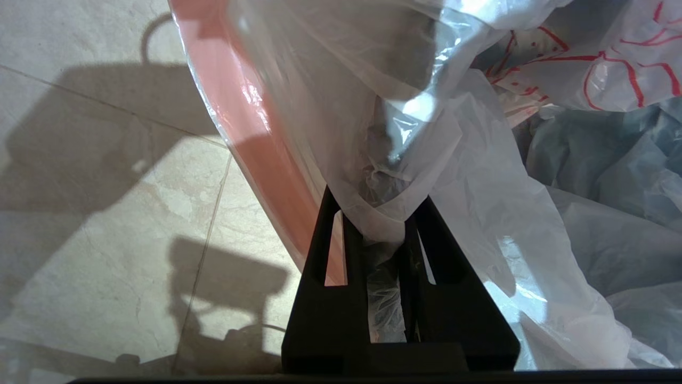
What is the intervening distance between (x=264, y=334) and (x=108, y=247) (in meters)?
0.236

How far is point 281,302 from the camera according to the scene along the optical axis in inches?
18.70

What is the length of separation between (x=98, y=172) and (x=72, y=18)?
15.8cm

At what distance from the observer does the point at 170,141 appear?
14.82 inches

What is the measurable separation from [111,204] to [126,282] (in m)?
0.119

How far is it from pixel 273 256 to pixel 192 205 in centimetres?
11.6

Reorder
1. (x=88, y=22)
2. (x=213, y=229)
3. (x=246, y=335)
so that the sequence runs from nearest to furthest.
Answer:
(x=88, y=22) → (x=213, y=229) → (x=246, y=335)

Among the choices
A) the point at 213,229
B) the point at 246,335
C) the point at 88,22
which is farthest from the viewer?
the point at 246,335

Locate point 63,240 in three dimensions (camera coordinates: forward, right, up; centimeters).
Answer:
(43.4, -35.0, -5.6)

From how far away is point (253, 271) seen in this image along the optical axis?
45.3 cm

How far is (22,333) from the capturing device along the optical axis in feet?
1.639

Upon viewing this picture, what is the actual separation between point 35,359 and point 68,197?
0.305m

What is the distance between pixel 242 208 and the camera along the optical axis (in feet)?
1.354

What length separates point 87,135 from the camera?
1.227 feet

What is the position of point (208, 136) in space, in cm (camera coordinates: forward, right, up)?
(37.4, -14.3, 6.5)

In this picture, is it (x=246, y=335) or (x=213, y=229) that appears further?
(x=246, y=335)

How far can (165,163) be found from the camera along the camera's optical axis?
1.274 ft

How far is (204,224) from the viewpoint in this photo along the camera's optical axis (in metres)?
0.422

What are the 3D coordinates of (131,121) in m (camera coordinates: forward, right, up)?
(0.368, -0.223, 0.080)

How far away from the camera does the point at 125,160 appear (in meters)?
0.387

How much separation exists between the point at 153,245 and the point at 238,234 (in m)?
0.111

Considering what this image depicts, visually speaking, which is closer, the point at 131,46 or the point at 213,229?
the point at 131,46

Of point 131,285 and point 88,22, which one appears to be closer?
point 88,22
